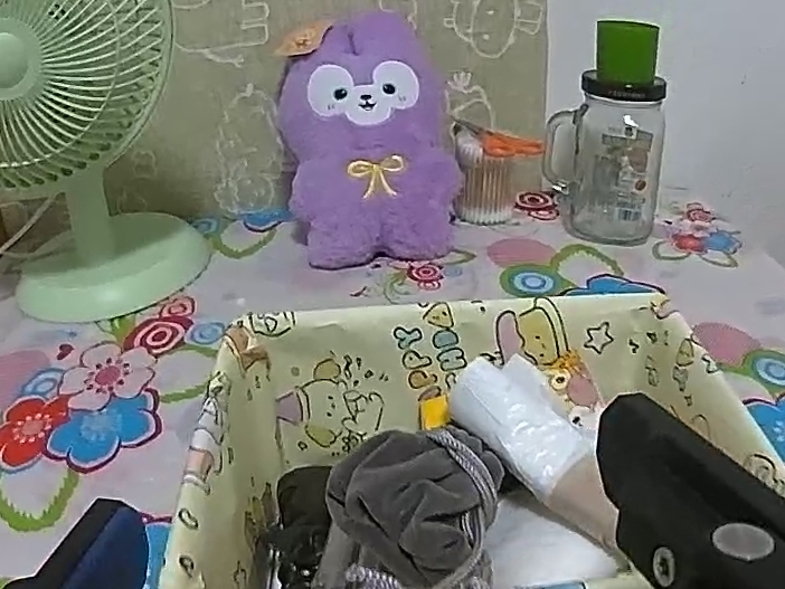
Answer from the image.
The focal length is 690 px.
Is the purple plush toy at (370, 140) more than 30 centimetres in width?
No.
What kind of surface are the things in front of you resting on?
A flower-patterned tablecloth
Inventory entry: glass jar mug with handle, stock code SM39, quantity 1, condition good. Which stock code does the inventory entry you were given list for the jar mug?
SM39
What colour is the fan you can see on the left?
Pale green
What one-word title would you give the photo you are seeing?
Plushie
